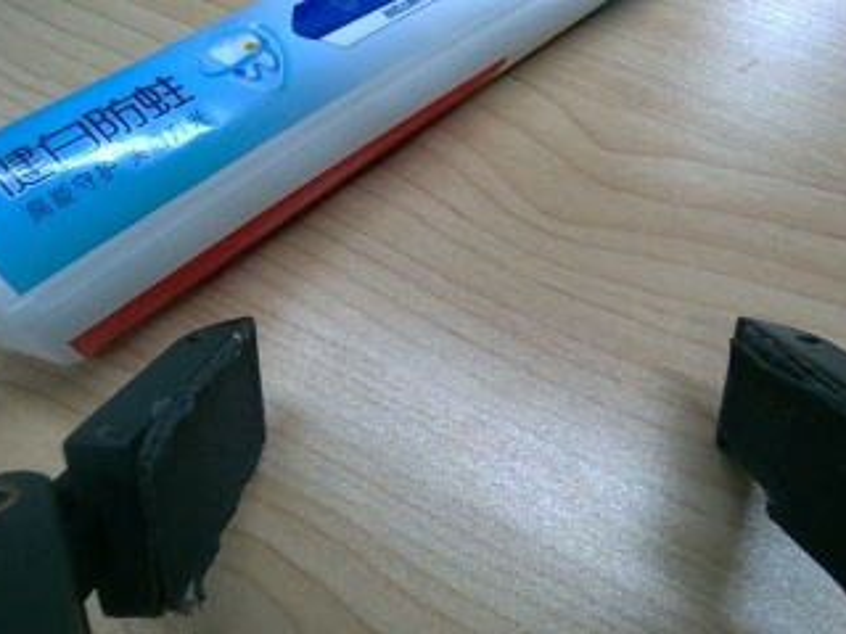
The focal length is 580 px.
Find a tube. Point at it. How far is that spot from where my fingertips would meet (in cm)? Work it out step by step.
Where the fingertips would meet: pixel (486, 349), depth ≈ 11.2 cm
Tube: pixel (210, 146), depth ≈ 9.8 cm
Forward = object depth - fingertip depth = 9.8 - 11.2 = -1.4 cm
Right of the fingertips ≈ -4.8 cm
Down from the fingertips ≈ -3.6 cm
Total distance = sqrt(forward^2 + right^2 + down^2) = sqrt((-1.4)^2 + (-4.8)^2 + (-3.6)^2) = 6.2 cm
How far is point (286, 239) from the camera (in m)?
0.125
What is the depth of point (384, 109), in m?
0.117
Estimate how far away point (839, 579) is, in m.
0.065
